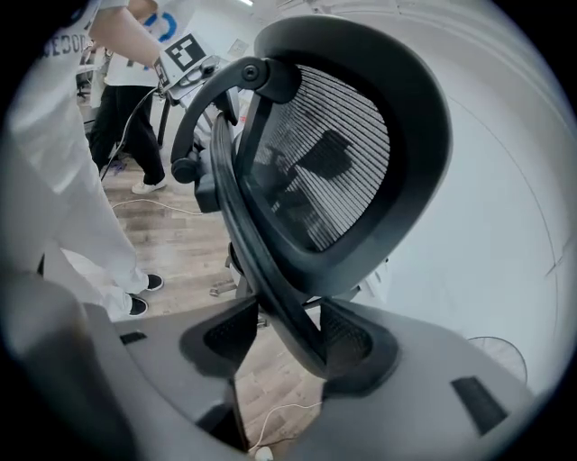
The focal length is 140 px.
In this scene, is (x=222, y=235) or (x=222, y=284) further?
(x=222, y=235)

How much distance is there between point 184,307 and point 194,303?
0.066 metres

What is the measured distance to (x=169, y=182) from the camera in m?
0.977

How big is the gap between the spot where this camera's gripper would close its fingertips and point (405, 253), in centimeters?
115.8

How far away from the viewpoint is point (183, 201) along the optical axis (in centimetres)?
99.3

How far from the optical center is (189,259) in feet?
2.632

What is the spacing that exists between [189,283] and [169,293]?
14.7 centimetres

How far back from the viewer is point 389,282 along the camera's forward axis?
2.359 feet

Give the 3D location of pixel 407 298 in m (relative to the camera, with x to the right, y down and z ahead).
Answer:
(0.941, 0.545, 0.808)

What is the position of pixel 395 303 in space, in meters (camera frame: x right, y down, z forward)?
(0.873, 0.611, 0.872)

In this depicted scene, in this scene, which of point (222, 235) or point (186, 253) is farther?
point (222, 235)

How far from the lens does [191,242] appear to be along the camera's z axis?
0.874 m

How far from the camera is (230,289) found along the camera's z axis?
862 millimetres

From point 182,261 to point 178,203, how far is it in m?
0.522

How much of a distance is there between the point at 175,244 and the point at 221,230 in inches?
15.51

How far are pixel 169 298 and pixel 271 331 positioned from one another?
2.558 feet

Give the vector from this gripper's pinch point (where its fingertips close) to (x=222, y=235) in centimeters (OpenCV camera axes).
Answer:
(-56.1, -0.8, 97.0)

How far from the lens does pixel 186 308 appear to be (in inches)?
25.12

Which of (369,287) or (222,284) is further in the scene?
(222,284)

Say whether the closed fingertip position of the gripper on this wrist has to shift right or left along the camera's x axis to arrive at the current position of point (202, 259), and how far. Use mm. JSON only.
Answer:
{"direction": "left", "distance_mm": 615}

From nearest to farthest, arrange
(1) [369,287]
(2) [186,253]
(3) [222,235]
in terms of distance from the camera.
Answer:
(1) [369,287] < (2) [186,253] < (3) [222,235]

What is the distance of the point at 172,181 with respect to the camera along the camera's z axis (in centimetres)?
100.9

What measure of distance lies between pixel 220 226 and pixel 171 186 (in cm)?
60.8

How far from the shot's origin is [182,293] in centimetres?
66.0

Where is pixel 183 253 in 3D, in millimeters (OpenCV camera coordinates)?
(-735, 162, 795)

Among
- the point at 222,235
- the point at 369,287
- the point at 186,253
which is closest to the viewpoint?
the point at 369,287
